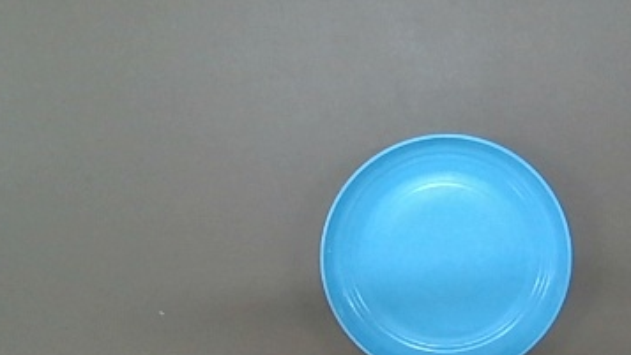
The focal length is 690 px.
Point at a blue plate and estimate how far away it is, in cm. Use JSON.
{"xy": [446, 237], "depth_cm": 55.9}
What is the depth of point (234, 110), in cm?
55.2
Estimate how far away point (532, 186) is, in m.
0.541
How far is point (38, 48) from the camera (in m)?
0.547
